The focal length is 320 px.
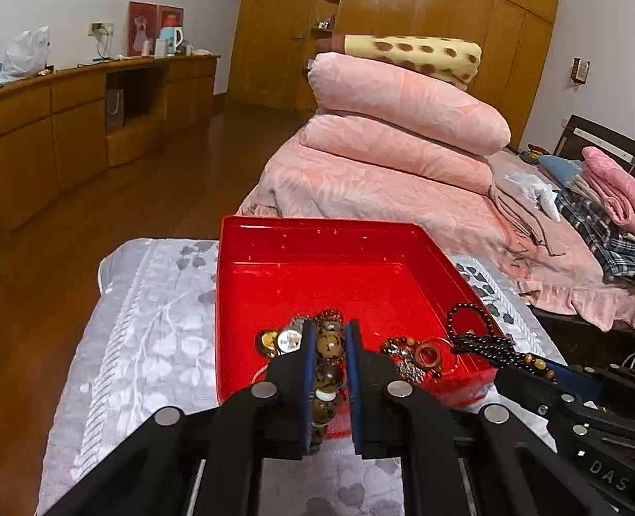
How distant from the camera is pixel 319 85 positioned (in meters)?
0.83

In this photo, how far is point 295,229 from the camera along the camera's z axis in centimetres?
36.6

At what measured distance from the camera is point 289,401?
77 millimetres

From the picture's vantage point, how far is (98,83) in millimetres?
1135

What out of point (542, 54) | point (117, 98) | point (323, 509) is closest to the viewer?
point (323, 509)

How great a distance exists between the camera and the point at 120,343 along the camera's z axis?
0.25m

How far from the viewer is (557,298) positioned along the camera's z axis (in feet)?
2.63

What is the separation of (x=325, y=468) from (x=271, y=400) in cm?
17.7

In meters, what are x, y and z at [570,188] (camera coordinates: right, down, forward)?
(1.089, -0.290, 1.015)

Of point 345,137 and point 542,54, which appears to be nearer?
point 345,137

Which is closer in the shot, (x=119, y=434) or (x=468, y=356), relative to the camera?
(x=119, y=434)

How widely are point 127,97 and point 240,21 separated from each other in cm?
233.4

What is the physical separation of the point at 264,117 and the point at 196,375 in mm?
3258

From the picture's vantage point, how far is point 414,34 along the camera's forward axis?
2.48 m

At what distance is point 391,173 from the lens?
902 mm

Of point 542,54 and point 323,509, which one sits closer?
point 323,509

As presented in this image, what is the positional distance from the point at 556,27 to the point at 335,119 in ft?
11.27

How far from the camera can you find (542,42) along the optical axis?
215.9 centimetres

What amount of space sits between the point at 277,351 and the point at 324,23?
3497 millimetres

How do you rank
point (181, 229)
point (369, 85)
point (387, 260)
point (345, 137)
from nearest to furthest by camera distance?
1. point (387, 260)
2. point (369, 85)
3. point (345, 137)
4. point (181, 229)

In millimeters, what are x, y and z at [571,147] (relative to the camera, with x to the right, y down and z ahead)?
(2127, -913, 1897)

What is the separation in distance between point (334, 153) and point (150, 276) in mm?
725

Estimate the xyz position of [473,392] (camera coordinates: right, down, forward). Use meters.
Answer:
(0.136, 0.120, 0.236)
